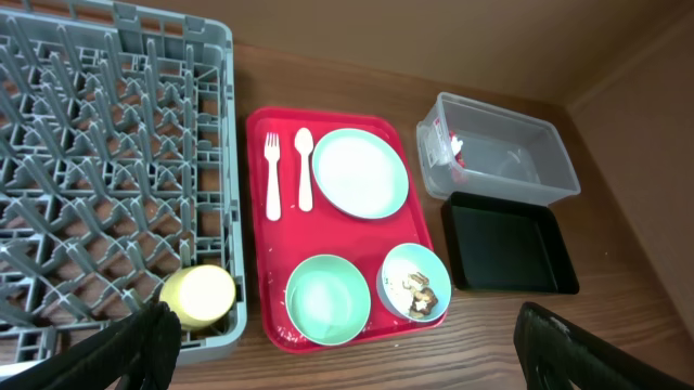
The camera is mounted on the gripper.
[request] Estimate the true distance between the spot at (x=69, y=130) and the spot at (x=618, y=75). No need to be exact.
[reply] They're about 117 centimeters apart.
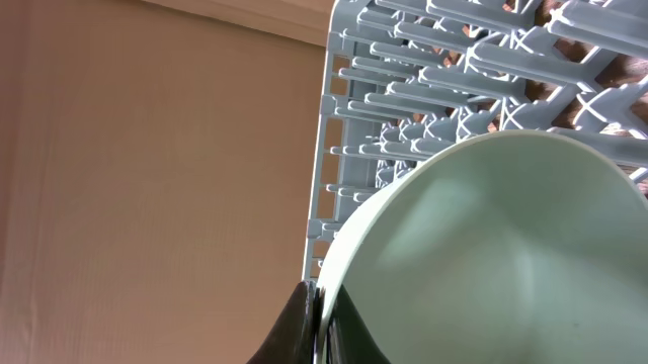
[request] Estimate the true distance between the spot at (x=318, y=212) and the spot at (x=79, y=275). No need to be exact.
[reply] They're about 44 centimeters apart.
